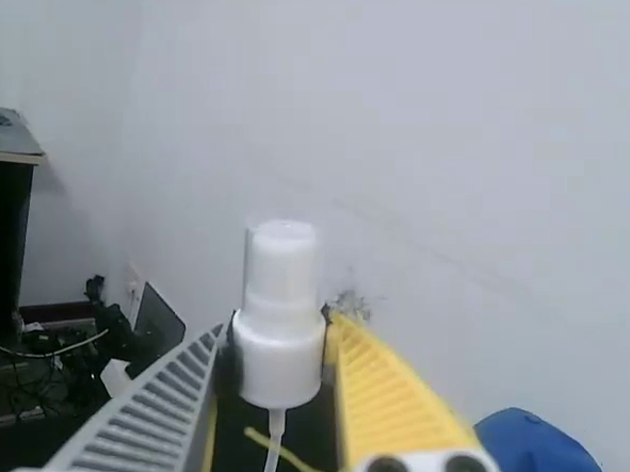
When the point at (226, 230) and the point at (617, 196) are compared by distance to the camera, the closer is the point at (617, 196).
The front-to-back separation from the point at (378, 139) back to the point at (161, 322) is 0.8 metres.
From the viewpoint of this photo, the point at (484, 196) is 0.7 metres away.
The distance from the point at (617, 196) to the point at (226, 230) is 1.0 metres.
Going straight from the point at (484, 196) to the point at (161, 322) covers 1.3 metres.
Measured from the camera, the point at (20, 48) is 1.7 metres away.
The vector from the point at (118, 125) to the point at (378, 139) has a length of 1.4 metres.
